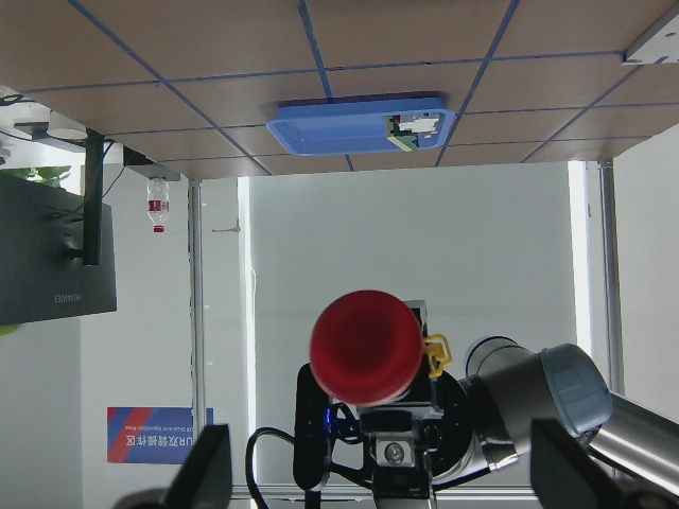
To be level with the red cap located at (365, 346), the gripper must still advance 5 centimeters.
